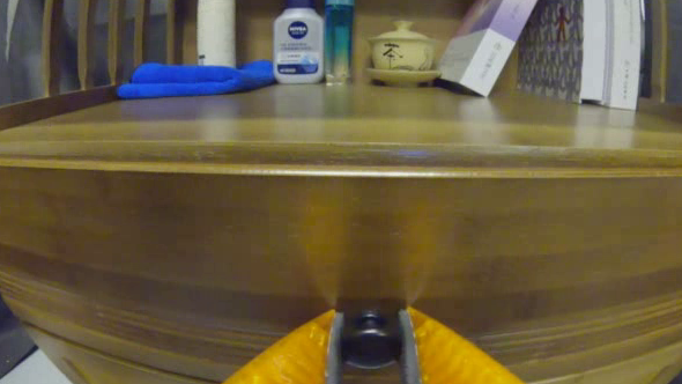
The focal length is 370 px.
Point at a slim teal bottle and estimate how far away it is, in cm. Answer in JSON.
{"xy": [340, 34], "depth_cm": 42.0}
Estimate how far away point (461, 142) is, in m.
0.125
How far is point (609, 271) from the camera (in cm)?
13.1
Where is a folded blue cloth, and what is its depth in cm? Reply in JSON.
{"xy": [194, 80], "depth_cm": 31.9}
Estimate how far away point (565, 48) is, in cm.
32.8
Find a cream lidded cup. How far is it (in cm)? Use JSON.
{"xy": [403, 48], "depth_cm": 37.8}
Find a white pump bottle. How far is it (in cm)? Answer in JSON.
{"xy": [217, 9], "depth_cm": 35.8}
